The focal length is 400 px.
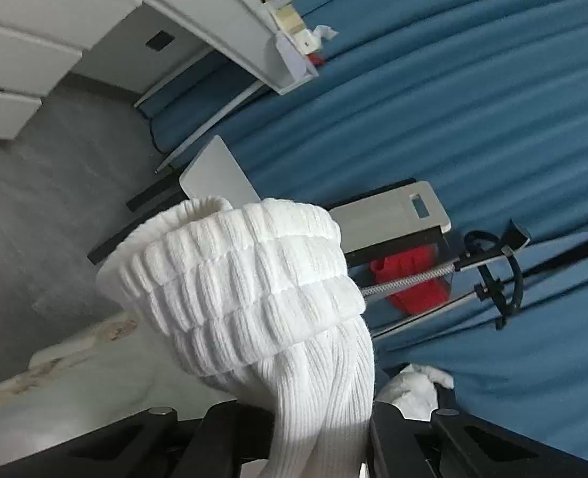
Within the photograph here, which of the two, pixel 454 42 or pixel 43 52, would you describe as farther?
pixel 454 42

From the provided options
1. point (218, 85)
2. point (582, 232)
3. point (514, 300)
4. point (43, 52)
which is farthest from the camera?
point (218, 85)

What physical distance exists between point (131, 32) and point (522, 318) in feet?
6.085

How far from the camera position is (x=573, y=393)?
1293mm

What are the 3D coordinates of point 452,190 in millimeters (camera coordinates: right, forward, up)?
(597, 1435, 195)

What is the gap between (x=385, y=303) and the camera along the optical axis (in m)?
1.513

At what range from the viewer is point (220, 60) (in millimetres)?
1639

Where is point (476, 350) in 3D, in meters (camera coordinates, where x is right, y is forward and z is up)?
(0.720, 1.421, -0.424)

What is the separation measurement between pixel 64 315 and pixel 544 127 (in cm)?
176.1

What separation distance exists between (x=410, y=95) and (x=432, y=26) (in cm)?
33.2

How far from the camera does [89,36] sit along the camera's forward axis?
724 millimetres

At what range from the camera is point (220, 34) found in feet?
3.227

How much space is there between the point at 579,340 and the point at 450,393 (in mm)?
595

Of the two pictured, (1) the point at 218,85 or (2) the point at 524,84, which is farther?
(1) the point at 218,85

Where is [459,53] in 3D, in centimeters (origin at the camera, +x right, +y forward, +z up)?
(65.1, 139.8, 76.6)

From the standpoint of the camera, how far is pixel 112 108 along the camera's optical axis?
1.586 metres

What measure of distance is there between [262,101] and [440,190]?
810 mm

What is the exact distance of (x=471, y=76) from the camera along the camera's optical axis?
1384 millimetres

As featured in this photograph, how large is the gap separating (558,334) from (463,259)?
1.928 ft

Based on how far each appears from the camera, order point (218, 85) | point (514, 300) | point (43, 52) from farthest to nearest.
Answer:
point (218, 85)
point (514, 300)
point (43, 52)

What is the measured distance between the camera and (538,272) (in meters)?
1.377

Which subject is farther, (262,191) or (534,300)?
(262,191)

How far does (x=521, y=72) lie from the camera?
132.0 centimetres
